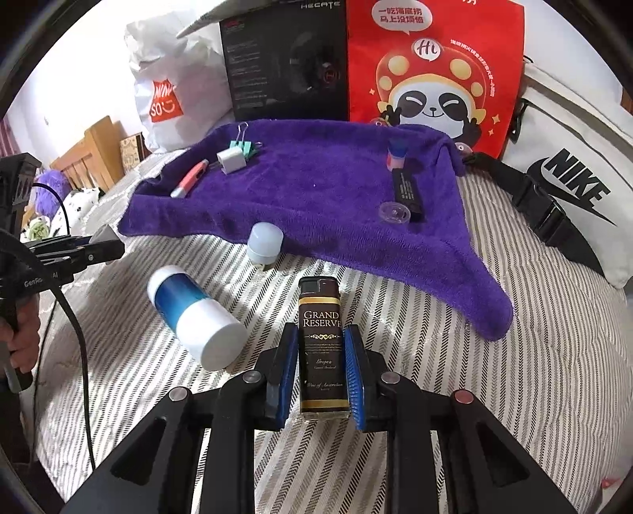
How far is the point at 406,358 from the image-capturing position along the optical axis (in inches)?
5.18

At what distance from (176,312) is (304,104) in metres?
0.34

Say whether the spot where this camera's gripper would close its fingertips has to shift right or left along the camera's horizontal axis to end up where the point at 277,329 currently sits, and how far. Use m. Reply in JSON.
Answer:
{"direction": "left", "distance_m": 0.029}

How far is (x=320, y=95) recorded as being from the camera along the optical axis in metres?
0.29

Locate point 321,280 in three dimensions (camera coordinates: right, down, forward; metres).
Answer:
(0.000, 0.007, 0.137)

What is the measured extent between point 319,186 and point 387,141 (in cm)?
12.1

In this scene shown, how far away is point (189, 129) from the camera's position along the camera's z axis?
1.119ft

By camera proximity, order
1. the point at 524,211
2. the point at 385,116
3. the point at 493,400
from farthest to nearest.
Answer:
the point at 385,116, the point at 524,211, the point at 493,400

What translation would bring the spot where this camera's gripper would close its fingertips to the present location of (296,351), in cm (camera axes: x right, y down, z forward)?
(-1.2, 0.1, -2.4)

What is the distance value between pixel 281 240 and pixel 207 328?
3.08 inches

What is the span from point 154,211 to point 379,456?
276mm

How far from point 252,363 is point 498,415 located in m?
0.16

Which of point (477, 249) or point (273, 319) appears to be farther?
point (477, 249)

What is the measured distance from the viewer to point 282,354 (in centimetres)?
9.4

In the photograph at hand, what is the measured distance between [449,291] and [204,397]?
5.85 inches

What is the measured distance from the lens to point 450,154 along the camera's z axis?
0.781 feet

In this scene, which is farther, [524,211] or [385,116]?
[385,116]

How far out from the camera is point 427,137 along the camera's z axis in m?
0.25

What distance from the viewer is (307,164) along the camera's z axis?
10.58 inches

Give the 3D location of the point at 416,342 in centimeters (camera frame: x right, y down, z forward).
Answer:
(5.9, 4.5, 13.7)

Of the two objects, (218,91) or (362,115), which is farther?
(218,91)

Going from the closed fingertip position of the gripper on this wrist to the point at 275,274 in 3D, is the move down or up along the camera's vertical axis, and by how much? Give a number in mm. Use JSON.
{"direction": "up", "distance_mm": 32}

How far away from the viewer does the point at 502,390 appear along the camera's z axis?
108 mm

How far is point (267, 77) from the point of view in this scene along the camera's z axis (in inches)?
11.33

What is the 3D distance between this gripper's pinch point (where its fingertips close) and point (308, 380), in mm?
30

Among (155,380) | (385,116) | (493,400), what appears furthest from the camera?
(385,116)

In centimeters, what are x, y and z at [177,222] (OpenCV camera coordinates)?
(-13.6, -4.4, 19.9)
